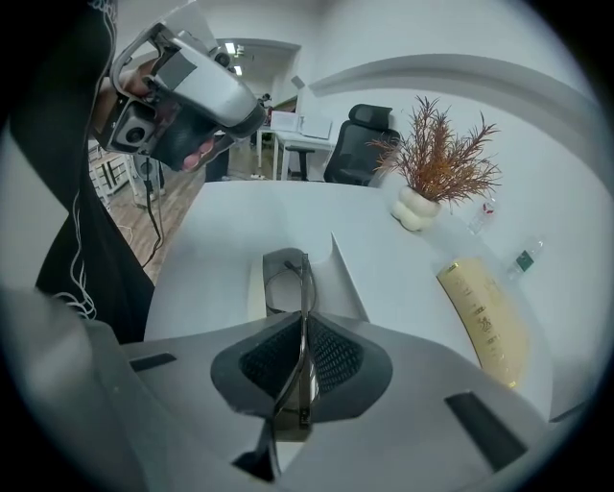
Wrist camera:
distance from camera to the pale vase @ (414, 210) in mm? Format: JSON
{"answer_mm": 268}
How much more distant from the viewpoint is pixel (283, 145) than pixel (426, 306) in mm? Format: JSON
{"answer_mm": 1064}
What's the as-the-crow-flies distance from the pale vase @ (414, 210) to pixel (247, 160) in mm? Format: JSON
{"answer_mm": 3390}
How much distance separates the camera from pixel (201, 281) in mm? Format: JSON
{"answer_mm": 140}
What's the depth to pixel (186, 264) in mm? Format: JSON
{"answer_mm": 149}
Does pixel (266, 164) or pixel (250, 326) sit farther from the camera? Format: JSON
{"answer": "pixel (266, 164)"}
Depth estimate for pixel (247, 160), please. I need it in mm. Format: JSON
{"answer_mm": 2774}
